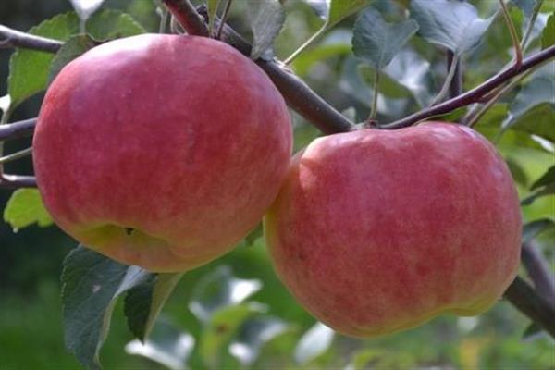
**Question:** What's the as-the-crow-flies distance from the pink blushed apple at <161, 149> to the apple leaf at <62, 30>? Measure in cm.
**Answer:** about 16.8 cm

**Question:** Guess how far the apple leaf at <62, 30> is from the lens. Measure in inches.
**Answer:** about 23.4 in

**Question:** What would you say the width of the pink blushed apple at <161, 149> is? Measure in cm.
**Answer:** about 7.4 cm

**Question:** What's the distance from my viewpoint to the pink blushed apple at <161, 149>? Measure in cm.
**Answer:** about 44.2 cm

